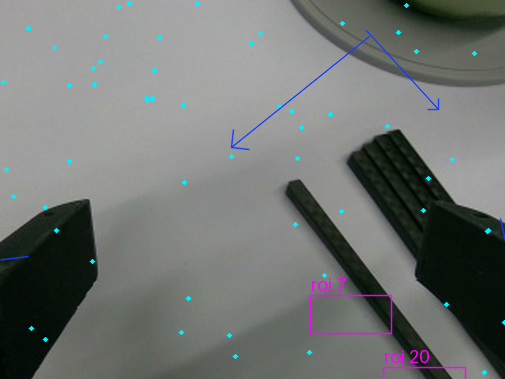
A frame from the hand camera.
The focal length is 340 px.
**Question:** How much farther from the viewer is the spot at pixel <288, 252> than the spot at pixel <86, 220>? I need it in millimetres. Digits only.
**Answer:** 44

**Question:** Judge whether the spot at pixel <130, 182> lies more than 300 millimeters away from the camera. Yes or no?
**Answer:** no

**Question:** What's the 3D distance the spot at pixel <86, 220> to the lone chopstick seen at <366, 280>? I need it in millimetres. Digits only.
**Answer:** 93

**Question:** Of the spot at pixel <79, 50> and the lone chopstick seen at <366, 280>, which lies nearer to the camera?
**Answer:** lone chopstick seen at <366, 280>

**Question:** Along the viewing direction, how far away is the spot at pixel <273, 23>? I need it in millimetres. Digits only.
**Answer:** 169

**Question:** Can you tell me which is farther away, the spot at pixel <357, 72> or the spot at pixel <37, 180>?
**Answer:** spot at pixel <357, 72>

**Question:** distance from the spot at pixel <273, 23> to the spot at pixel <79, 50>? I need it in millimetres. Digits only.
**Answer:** 93

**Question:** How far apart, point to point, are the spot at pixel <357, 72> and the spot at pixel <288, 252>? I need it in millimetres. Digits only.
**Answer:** 92

